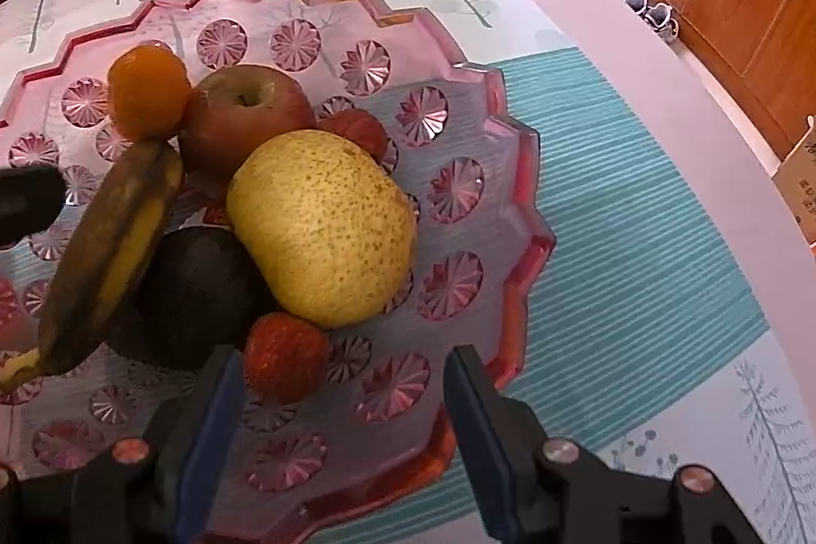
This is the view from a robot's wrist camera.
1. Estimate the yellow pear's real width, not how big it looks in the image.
~54 mm
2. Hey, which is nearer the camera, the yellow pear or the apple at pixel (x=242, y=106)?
the yellow pear
